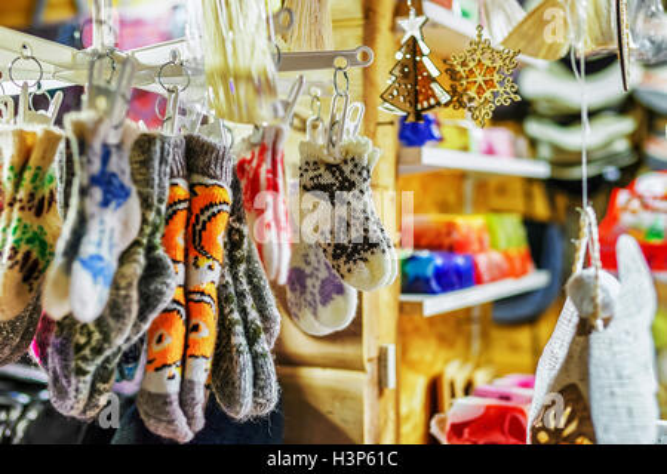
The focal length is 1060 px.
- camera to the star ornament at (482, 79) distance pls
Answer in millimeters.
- 1163 millimeters
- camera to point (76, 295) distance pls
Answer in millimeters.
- 820 millimeters
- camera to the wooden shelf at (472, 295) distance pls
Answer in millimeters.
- 1711 millimeters
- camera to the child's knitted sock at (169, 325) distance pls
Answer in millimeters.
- 919 millimeters
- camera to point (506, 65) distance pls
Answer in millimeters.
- 1163 millimeters
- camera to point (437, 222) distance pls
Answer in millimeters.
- 1796 millimeters
